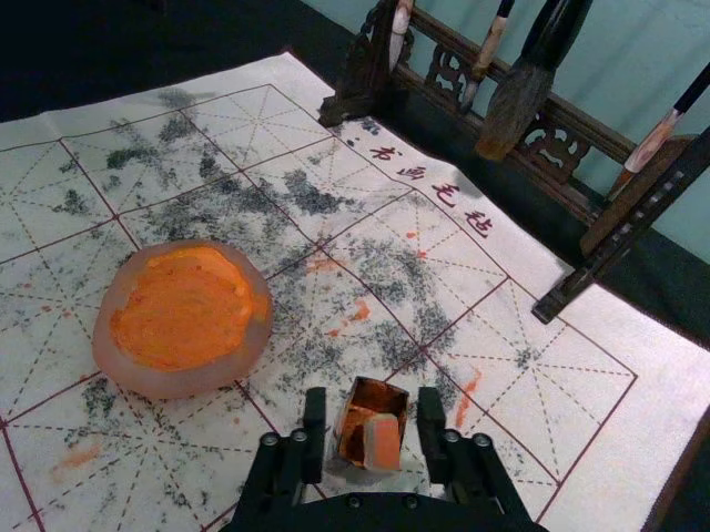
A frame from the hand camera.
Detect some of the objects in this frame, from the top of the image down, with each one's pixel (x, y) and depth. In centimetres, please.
1. calligraphy brush: [402, 16], 33.2 cm
2. calligraphy brush: [489, 47], 28.8 cm
3. calligraphy brush: [515, 102], 27.0 cm
4. calligraphy brush: [652, 142], 23.3 cm
5. dark wooden brush rack: [549, 153], 29.7 cm
6. white calligraphy practice cloth: [378, 257], 30.3 cm
7. orange paint dish: [181, 318], 23.9 cm

